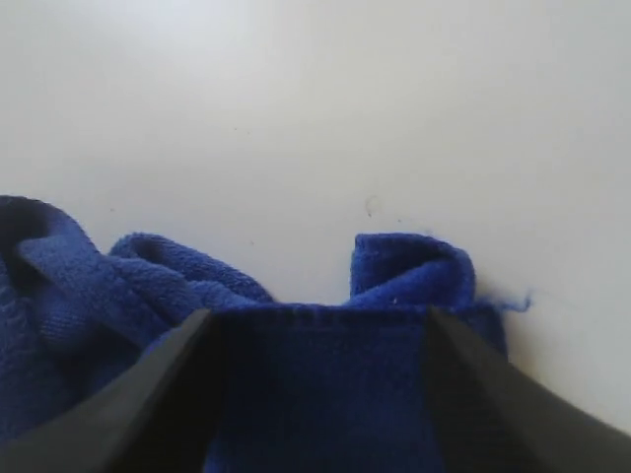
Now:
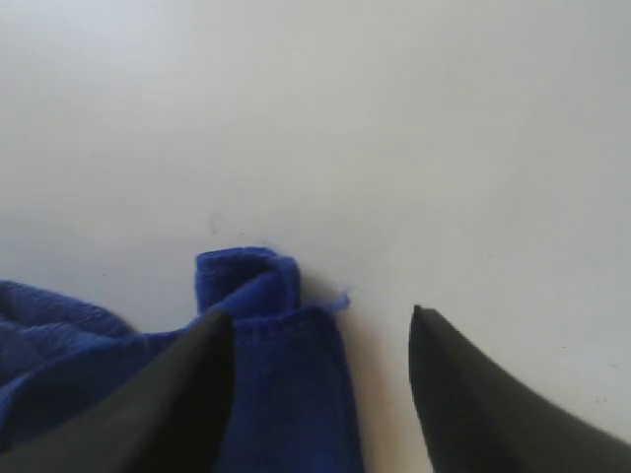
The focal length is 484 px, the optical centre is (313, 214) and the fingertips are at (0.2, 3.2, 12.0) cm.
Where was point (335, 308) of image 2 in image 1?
[508, 308]
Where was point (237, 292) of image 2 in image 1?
[401, 276]
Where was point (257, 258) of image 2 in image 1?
[428, 246]
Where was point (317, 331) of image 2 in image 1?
[487, 330]
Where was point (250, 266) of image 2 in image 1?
[420, 253]
